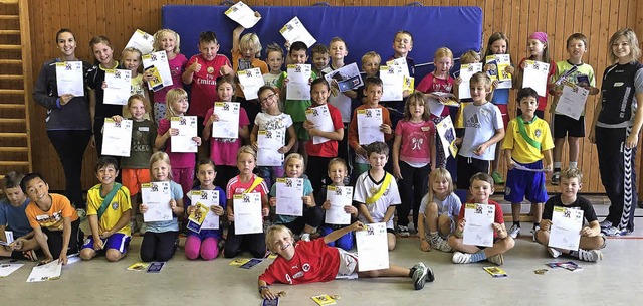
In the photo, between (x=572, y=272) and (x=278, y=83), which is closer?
(x=572, y=272)

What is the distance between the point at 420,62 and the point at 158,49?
250cm

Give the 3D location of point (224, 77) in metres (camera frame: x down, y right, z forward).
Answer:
(-0.65, -0.83, 5.11)

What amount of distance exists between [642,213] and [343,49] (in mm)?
3328

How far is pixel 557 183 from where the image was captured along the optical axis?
19.4 feet

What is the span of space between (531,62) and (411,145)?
54.0 inches

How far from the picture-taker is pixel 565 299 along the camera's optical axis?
3.70 m

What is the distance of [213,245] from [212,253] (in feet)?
0.23

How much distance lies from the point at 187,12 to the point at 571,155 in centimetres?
397

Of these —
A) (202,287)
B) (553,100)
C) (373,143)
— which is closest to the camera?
(202,287)

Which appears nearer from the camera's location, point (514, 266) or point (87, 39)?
point (514, 266)

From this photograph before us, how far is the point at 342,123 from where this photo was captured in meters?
5.09

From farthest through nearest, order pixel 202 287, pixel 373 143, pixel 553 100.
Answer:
pixel 553 100, pixel 373 143, pixel 202 287

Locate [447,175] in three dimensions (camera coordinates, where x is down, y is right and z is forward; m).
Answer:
(0.18, 0.98, 4.62)

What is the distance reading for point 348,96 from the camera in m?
5.34

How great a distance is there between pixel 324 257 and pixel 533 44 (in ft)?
9.58

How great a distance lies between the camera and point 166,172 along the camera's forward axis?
14.8 ft

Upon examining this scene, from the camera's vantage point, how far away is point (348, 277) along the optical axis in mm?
4027

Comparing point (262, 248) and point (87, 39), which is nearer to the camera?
point (262, 248)

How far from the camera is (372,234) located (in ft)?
12.5

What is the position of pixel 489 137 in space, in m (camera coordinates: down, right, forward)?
(-0.13, 1.41, 4.98)

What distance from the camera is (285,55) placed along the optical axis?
5887mm

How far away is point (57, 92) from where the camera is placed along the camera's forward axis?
5.36m
